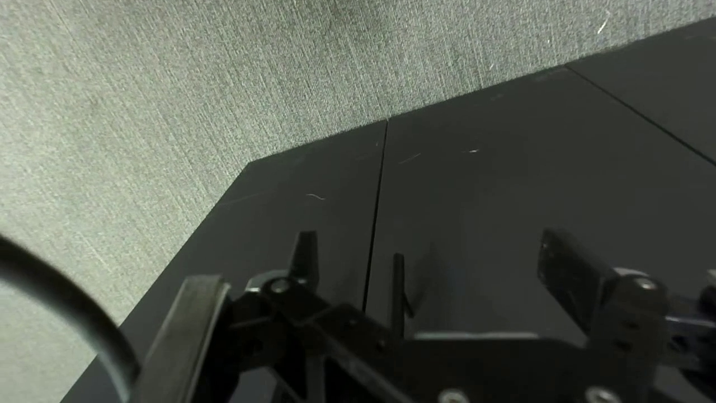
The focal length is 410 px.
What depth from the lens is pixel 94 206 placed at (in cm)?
114.7

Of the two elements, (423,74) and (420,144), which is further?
(423,74)

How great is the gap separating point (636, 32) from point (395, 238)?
2.209 ft

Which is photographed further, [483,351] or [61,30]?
[61,30]

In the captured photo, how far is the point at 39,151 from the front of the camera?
1074 mm

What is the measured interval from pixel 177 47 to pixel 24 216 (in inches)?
29.25

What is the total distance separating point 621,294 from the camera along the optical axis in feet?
0.363

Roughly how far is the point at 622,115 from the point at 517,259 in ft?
0.963

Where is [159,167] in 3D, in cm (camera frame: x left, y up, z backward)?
(51.3, 8.9, -106.5)

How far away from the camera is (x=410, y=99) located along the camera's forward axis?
89.6 cm

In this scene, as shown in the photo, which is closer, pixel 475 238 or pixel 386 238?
pixel 475 238

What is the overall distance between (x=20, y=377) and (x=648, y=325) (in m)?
2.192

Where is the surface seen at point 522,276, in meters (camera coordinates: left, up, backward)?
(-0.135, -0.061, -0.337)

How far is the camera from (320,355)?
93mm

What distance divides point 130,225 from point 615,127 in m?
1.184

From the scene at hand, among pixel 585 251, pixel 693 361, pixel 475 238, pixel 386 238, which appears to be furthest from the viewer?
pixel 386 238

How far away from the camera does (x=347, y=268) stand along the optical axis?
1.434 feet

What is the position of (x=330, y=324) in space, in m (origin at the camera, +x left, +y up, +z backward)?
(0.006, -0.027, -0.091)

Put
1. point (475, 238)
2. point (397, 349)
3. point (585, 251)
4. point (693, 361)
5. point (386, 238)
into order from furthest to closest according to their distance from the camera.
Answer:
point (386, 238) > point (475, 238) > point (585, 251) > point (693, 361) > point (397, 349)

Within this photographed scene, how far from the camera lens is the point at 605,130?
1.631ft

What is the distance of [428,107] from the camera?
2.705 feet

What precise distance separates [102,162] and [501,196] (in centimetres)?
103.5

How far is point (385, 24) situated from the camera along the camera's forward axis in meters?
0.827
